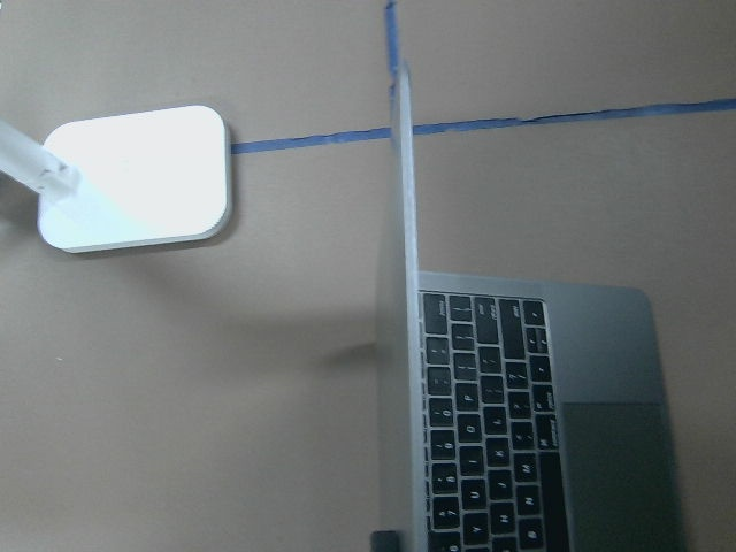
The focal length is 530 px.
Along the camera's viewing axis, the spot at column 431, row 376 is 401 millimeters out.
Along the camera's viewing axis, the spot at column 545, row 340 is 402 millimeters out.
Along the camera's viewing axis, the spot at column 694, row 27 is 446 millimeters out.
Along the camera's viewing axis, the spot at column 619, row 48 is 450 millimeters out.
Along the camera's viewing axis, the spot at column 542, row 404 is 391 millimeters out.
Along the camera's viewing axis, the spot at column 651, row 300 is 404 millimeters out.
